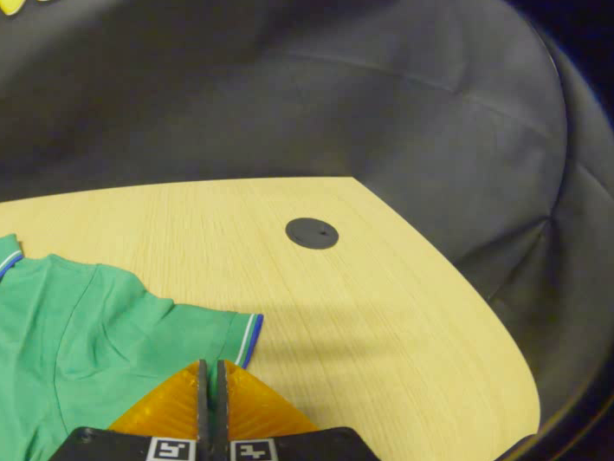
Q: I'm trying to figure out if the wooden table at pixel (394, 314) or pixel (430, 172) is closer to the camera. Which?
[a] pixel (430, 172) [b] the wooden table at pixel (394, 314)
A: b
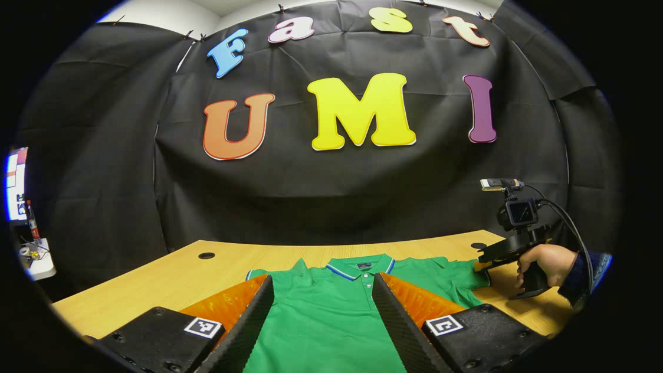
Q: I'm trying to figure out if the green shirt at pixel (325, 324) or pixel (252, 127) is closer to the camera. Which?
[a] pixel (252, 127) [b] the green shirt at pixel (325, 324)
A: b
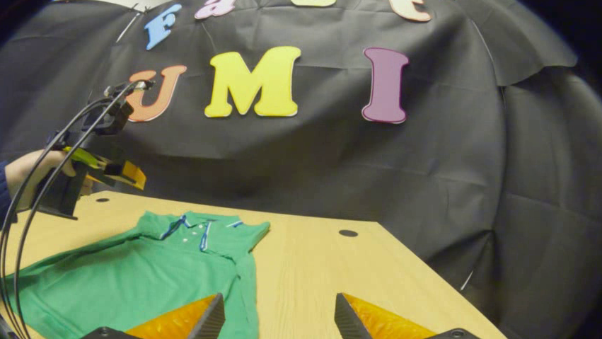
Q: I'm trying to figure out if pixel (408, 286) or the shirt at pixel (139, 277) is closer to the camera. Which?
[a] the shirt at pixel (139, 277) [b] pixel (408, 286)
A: a
